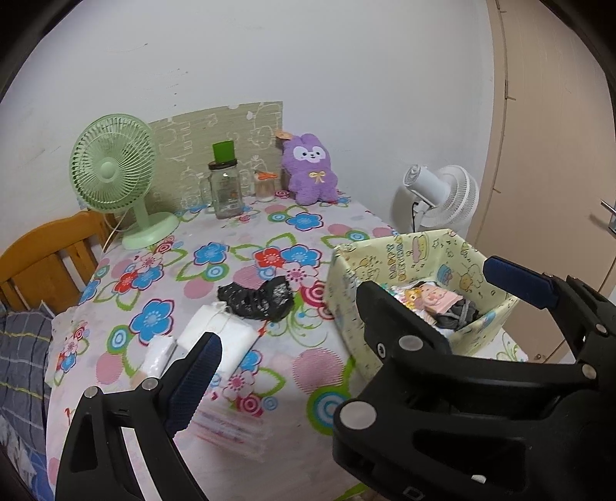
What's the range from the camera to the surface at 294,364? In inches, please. 10.0 in
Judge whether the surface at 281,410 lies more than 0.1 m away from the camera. yes
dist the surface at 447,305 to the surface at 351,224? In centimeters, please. 31.6 cm
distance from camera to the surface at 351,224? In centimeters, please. 52.1 cm
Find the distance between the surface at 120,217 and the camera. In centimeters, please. 54.5 cm
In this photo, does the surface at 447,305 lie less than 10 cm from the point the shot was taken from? no
